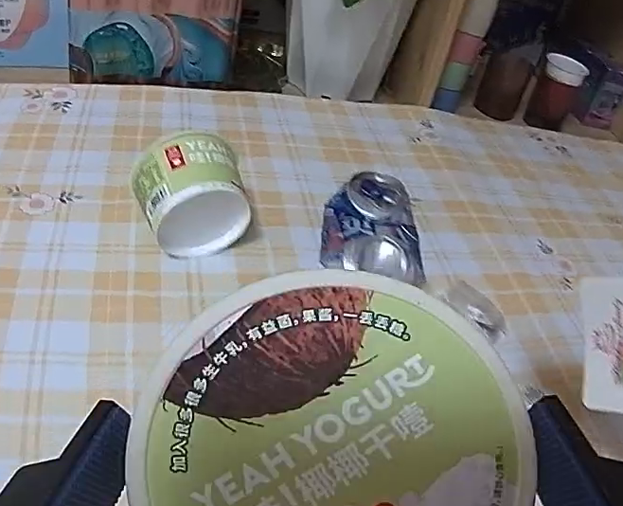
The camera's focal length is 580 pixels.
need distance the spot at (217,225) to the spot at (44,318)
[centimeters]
~14.1 cm
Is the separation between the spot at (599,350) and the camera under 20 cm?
nope
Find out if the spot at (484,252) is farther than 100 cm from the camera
nope
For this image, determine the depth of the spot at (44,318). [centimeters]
~35.8 cm
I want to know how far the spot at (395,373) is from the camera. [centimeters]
~11.5 cm
